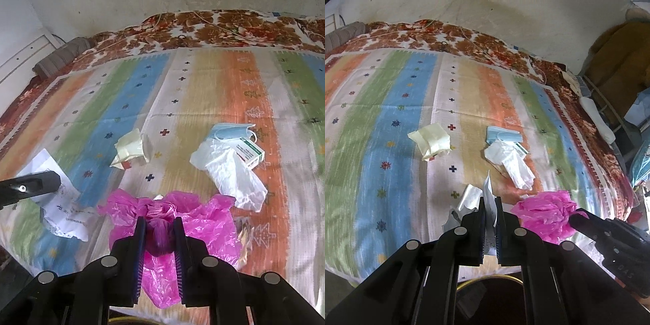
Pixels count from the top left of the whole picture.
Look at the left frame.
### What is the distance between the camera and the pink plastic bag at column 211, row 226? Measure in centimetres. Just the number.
13.3

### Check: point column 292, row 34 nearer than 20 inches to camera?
No.

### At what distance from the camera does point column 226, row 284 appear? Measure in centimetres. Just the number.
6.1

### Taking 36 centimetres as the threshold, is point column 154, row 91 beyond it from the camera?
Yes.

